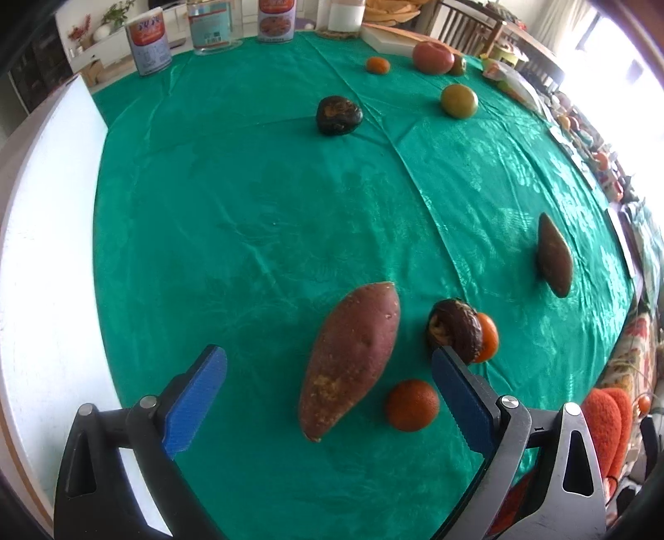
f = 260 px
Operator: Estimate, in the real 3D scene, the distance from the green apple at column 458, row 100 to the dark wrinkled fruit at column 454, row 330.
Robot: roughly 28 cm
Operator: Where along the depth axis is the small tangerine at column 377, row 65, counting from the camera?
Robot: 26 cm, roughly.
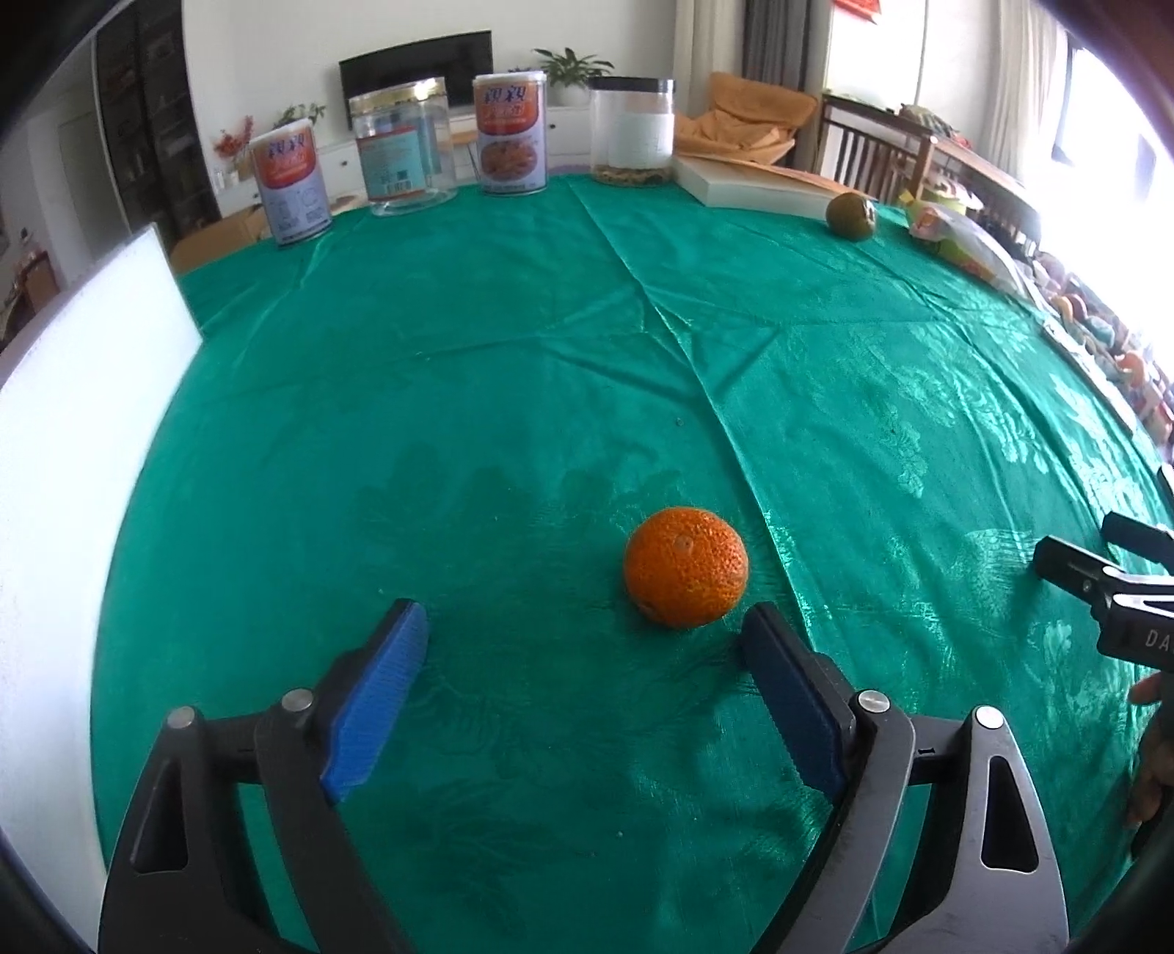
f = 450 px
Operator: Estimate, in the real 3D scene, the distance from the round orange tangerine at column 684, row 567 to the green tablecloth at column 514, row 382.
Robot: roughly 11 cm
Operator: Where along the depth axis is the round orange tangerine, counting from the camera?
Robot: 10 cm, roughly.
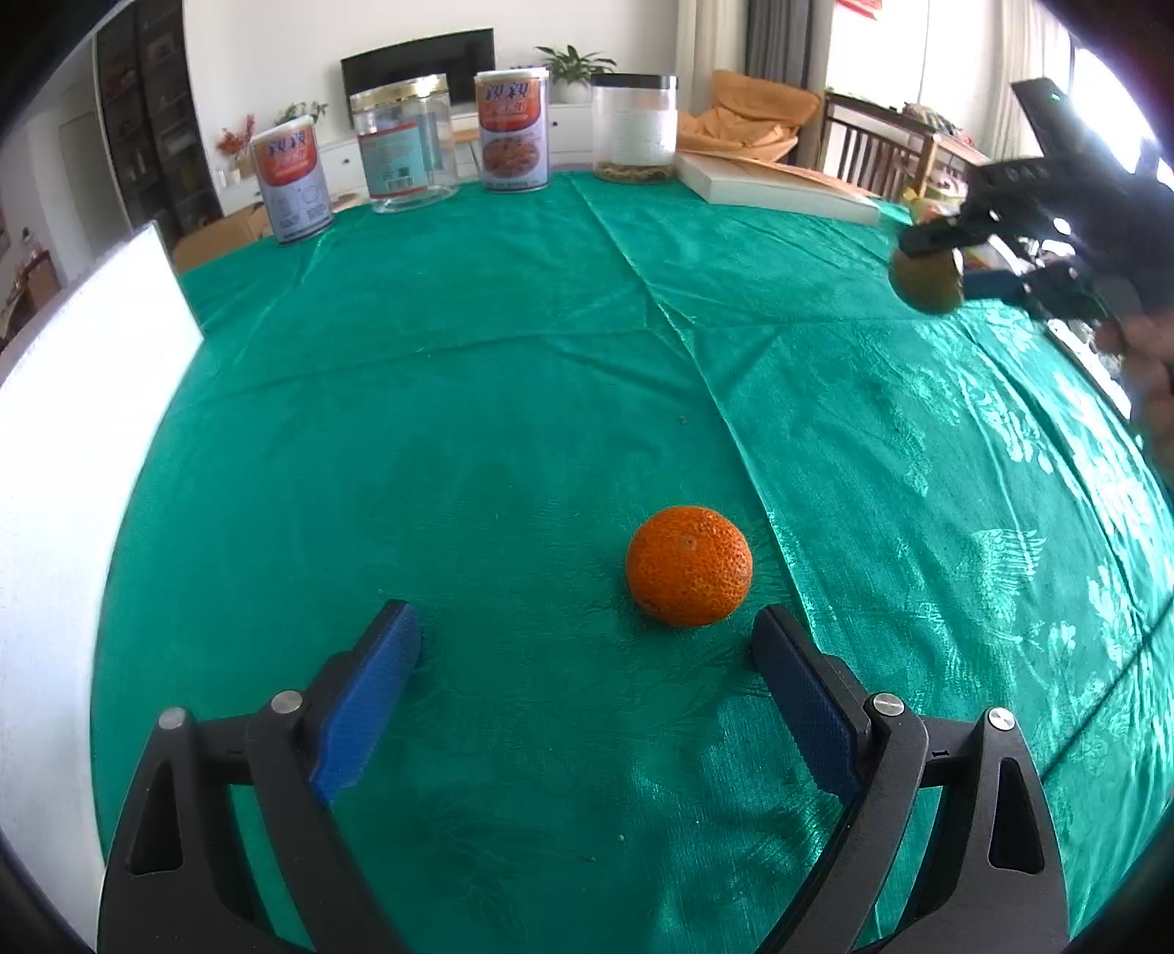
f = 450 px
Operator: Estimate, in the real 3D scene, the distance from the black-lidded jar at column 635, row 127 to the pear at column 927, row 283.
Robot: roughly 30 cm
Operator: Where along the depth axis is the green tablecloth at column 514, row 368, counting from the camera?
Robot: 18 cm, roughly.
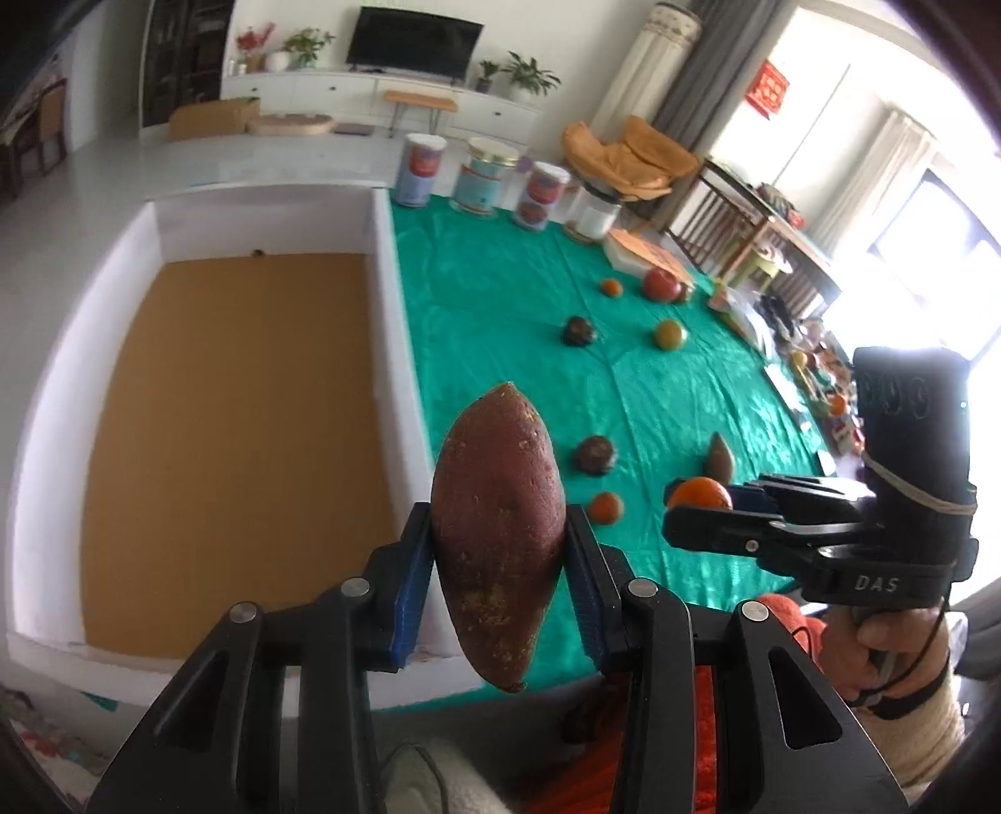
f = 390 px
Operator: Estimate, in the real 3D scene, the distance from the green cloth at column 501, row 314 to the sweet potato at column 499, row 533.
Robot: roughly 40 cm
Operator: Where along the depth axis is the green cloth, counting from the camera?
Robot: 47 cm, roughly.
